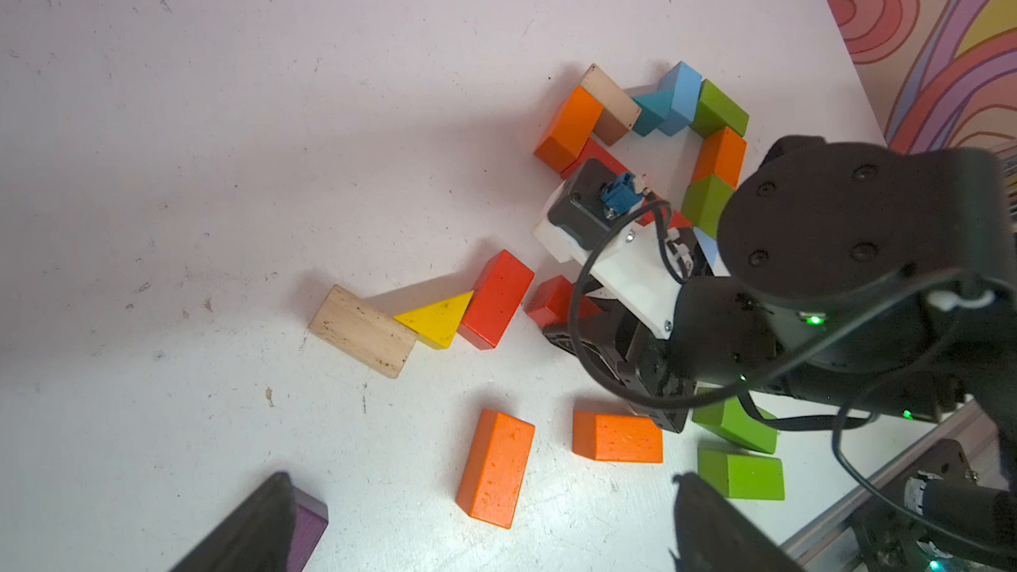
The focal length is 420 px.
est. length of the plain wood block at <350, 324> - 2.3 inches
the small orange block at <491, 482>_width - 1.4 inches
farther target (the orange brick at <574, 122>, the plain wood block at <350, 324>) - the orange brick
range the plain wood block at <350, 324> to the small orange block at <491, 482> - 5.0 inches
